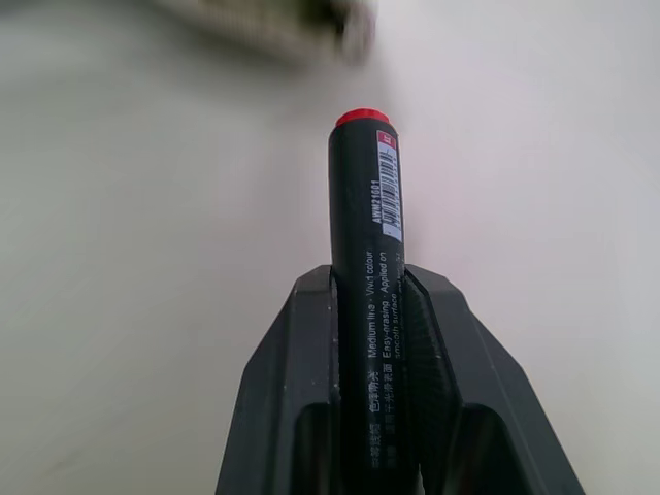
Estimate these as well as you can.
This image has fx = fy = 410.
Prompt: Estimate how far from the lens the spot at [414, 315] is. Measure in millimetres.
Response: 74 mm.

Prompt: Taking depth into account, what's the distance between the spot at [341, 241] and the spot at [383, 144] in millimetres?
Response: 26 mm.

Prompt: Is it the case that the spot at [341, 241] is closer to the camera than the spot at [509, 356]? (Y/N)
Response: N.

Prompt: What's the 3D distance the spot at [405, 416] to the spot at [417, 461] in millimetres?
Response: 7 mm.

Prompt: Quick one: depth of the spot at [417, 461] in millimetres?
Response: 69 mm.

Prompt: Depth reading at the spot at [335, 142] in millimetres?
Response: 96 mm.

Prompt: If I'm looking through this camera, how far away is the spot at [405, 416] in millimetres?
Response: 72 mm.

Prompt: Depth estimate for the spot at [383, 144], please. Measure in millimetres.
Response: 94 mm.

